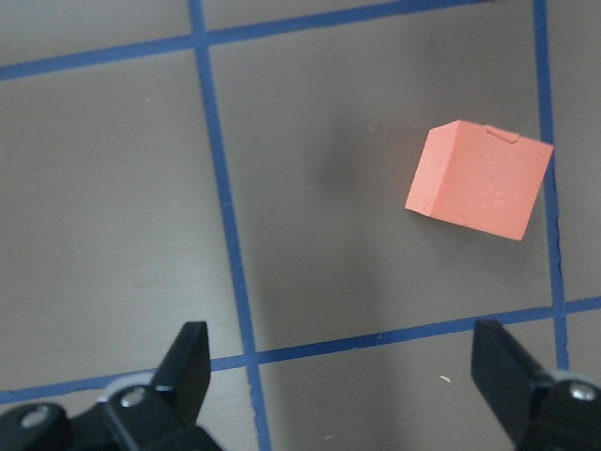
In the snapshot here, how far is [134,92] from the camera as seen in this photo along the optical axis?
0.32m

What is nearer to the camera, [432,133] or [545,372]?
[545,372]

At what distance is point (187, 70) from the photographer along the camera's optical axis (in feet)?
1.03

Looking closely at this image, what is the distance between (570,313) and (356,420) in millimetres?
187

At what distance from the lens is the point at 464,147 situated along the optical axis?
26.7cm

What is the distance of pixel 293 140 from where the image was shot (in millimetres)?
322

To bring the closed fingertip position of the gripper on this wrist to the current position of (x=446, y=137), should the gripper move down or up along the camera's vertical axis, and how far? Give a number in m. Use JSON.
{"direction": "up", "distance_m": 0.094}

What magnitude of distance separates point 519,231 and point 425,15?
0.542 ft

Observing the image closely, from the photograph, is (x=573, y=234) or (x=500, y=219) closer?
(x=500, y=219)

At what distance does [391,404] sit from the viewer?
13.70 inches

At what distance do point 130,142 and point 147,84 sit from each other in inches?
1.71

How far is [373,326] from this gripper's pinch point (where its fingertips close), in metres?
0.19

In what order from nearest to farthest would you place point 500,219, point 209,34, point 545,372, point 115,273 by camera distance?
point 545,372 → point 500,219 → point 209,34 → point 115,273

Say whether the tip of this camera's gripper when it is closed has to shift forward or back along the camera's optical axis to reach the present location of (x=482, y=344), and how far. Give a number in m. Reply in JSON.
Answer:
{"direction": "back", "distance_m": 0.024}

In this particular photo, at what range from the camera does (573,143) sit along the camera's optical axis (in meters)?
0.33

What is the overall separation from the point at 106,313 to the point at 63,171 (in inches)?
4.35

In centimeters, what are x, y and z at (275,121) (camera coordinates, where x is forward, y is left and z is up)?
(32.0, 2.4, 7.4)

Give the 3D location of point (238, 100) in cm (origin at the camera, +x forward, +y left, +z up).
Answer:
(31.7, 5.0, 8.9)

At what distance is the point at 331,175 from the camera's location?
0.33 m

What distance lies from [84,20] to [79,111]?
6.3 cm

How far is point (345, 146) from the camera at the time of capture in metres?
0.32

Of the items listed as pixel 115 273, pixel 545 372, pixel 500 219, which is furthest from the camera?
pixel 115 273

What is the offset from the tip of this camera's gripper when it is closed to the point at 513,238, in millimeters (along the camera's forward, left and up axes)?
(114, -116, 30)

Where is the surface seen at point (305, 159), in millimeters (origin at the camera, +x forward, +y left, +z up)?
(323, 2, 48)

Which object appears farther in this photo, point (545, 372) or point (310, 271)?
point (310, 271)

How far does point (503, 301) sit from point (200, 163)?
0.25 meters

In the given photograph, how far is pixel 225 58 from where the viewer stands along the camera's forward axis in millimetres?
314
